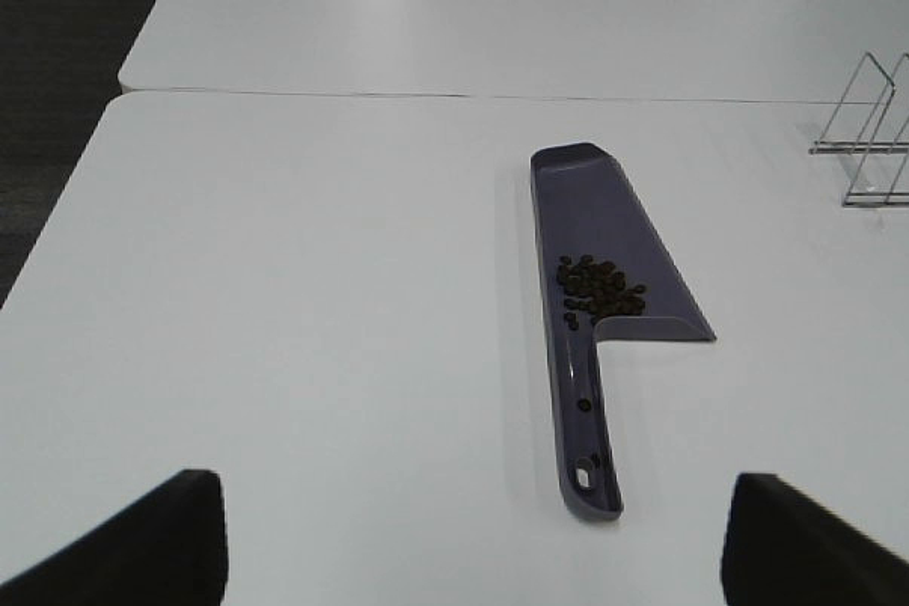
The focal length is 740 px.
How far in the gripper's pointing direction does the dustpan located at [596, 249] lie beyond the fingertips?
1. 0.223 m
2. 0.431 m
2
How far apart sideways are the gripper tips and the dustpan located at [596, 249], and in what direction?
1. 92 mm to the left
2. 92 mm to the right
2
